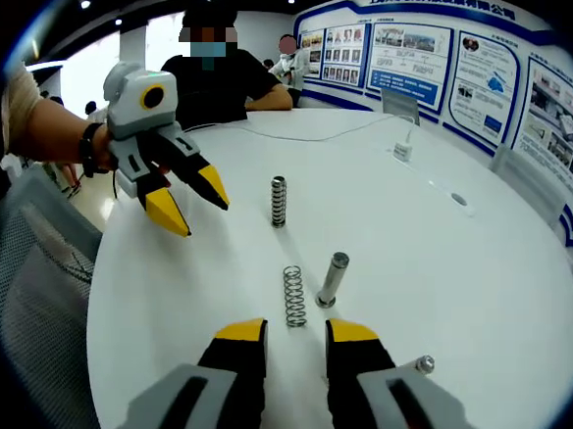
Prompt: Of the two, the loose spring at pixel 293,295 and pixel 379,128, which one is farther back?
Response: pixel 379,128

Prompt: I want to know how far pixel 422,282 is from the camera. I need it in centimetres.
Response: about 16.9 cm

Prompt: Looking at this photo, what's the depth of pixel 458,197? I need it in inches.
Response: about 12.2 in

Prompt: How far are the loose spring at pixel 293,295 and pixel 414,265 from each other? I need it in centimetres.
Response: about 13.4 cm

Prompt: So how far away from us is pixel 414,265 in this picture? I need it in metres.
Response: about 0.186 m

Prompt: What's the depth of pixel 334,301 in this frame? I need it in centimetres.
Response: about 15.7 cm

